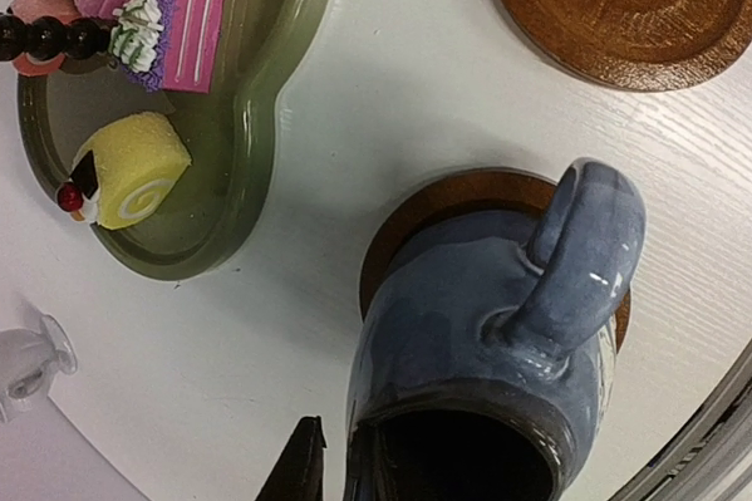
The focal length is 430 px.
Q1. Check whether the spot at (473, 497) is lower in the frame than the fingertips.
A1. yes

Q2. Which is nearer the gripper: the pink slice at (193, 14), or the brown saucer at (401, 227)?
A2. brown saucer

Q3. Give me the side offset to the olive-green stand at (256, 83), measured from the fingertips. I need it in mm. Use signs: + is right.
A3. -39

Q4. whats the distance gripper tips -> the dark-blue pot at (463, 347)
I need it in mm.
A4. 35

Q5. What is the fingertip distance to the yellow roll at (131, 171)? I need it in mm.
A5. 150

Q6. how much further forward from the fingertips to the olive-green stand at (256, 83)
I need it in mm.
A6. 114

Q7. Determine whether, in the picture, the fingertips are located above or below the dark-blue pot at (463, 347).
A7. below

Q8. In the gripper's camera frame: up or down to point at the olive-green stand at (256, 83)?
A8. up

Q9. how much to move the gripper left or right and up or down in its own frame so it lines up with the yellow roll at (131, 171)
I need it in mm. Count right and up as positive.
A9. (-101, 29)

